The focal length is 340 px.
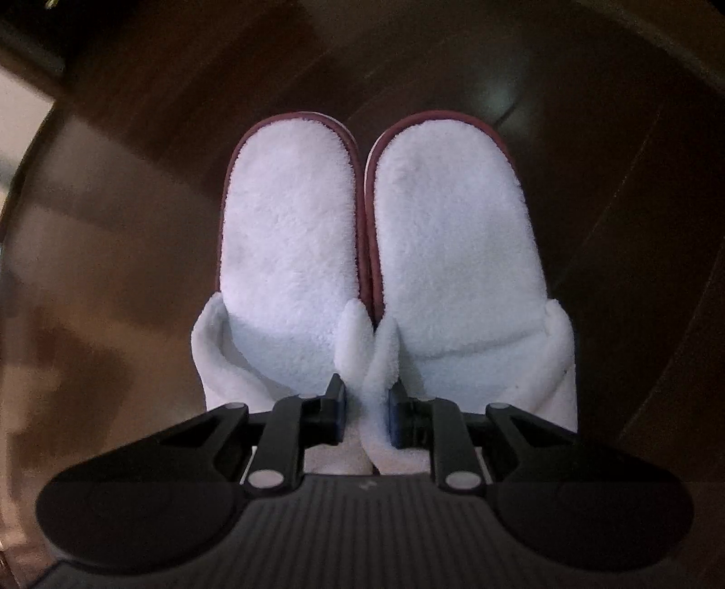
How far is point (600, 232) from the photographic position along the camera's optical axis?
0.194 meters

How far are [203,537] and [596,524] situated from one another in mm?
65

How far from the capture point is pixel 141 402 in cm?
33.6

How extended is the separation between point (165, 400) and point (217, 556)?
1.171 ft

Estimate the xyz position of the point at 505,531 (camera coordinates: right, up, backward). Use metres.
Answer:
(0.023, -0.037, -0.044)

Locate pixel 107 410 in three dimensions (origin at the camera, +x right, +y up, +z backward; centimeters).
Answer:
(-38.0, -14.7, -36.4)

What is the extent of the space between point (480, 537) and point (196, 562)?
0.145 ft

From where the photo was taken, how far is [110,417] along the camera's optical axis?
0.358 m

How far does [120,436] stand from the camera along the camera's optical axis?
344 millimetres

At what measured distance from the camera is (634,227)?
185 millimetres

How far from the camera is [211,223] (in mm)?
336

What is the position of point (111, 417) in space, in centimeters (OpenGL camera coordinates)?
(-36.6, -15.4, -35.8)

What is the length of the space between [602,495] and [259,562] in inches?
2.43

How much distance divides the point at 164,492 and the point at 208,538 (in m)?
0.015

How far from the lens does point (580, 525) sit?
1.60 inches

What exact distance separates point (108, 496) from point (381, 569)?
50mm

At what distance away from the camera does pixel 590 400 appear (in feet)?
0.619

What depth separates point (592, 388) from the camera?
0.189 meters
